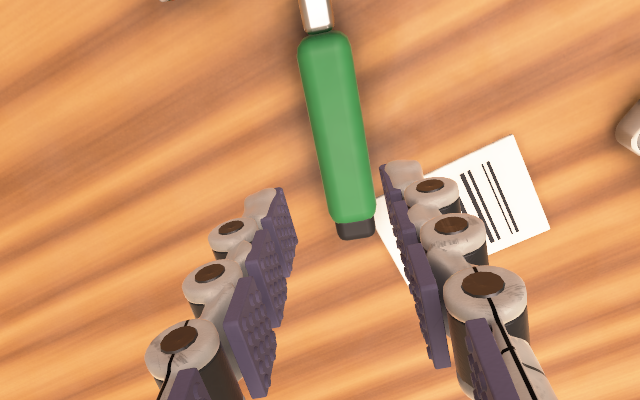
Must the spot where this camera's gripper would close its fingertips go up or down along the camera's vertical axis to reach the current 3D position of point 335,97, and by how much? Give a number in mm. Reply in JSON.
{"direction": "up", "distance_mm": 68}

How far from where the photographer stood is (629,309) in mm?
372

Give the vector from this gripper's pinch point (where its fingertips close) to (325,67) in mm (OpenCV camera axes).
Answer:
(-2, -84, 120)

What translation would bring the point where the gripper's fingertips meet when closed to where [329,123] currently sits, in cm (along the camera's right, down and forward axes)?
(0.0, -5.5, 13.3)

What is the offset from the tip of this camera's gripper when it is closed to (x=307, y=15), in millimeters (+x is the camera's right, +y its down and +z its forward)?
(-12, -112, 117)

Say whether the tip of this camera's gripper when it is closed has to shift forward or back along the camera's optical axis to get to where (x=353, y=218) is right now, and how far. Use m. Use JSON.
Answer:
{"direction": "forward", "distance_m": 0.158}

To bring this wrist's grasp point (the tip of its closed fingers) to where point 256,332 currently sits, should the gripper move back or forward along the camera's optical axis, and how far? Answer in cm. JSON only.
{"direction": "back", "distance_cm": 4.1}

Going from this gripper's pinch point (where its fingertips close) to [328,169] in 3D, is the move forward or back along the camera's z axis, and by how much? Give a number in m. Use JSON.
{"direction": "forward", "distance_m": 0.146}

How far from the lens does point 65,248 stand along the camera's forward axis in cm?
36.3

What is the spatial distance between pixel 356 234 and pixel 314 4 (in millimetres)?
142

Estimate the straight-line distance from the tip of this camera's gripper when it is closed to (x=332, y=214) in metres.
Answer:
0.160

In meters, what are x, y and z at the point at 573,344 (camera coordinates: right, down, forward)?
(0.204, 0.116, 0.388)

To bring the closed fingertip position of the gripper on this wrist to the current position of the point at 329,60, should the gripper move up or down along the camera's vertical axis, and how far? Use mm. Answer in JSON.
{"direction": "up", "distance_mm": 87}

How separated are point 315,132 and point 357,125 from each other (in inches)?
1.00

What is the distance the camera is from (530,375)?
76 mm

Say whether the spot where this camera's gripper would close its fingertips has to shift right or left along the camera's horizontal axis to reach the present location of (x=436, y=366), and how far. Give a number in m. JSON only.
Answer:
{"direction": "right", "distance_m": 0.020}

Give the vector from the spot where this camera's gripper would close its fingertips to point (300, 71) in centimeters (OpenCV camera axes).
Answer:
(-1.7, -8.4, 12.8)

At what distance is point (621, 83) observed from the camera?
0.301 m

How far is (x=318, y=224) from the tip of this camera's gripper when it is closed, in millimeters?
199

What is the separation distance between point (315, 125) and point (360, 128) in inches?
1.06
